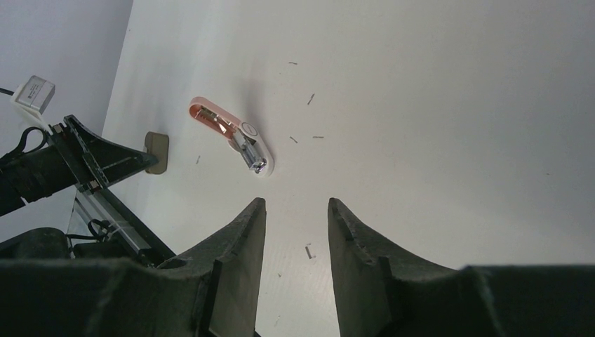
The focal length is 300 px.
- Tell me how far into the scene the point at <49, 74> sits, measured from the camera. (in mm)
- 621 mm
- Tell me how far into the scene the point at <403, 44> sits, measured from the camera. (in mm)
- 246 mm
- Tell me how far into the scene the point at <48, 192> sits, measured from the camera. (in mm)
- 372 mm
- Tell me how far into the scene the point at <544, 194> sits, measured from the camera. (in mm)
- 179 mm
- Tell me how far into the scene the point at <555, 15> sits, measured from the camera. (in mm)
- 186 mm
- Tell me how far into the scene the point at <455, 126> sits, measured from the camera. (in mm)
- 215 mm
